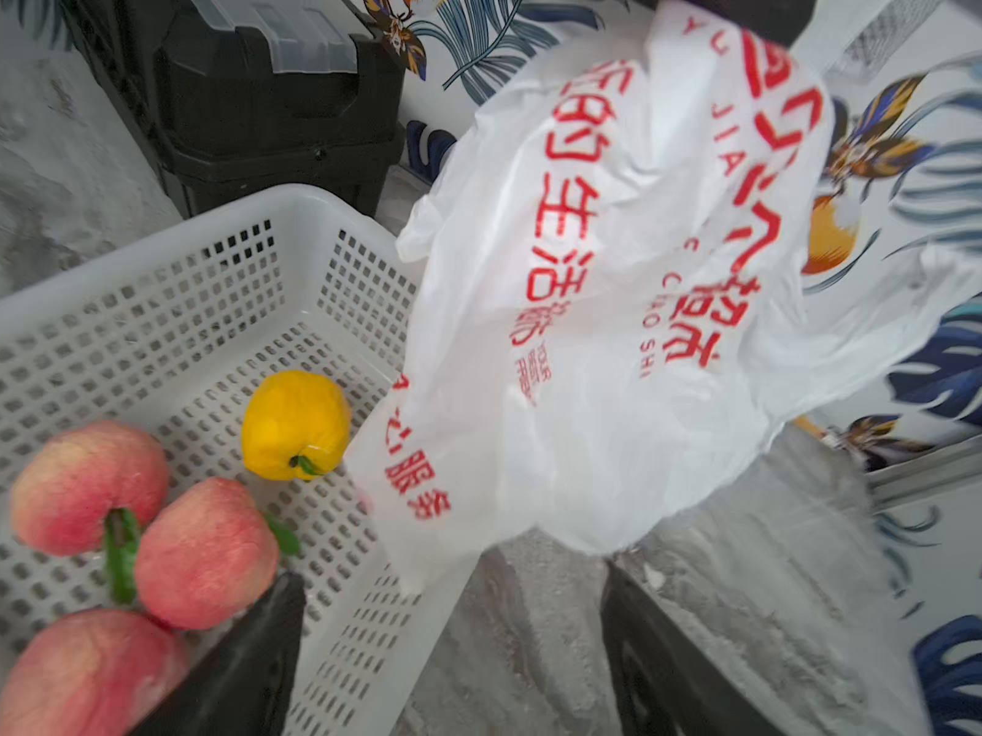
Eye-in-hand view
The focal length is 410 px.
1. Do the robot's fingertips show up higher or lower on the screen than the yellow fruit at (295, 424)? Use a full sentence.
In the 2D image, the robot's fingertips appear lower than the yellow fruit at (295, 424).
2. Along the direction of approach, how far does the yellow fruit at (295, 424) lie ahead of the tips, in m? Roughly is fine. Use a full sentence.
The approach depth from the fingertips to the yellow fruit at (295, 424) is about 0.16 m.
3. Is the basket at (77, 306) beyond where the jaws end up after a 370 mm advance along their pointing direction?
no
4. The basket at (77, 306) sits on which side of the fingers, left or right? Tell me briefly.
Measured against the claw, the basket at (77, 306) lies left.
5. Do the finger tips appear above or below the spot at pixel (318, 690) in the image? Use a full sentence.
In the image, the finger tips are above the spot at pixel (318, 690).
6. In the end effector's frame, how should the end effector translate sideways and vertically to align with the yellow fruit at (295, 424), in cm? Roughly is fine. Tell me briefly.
Go 11 cm to the left and 7 cm down.
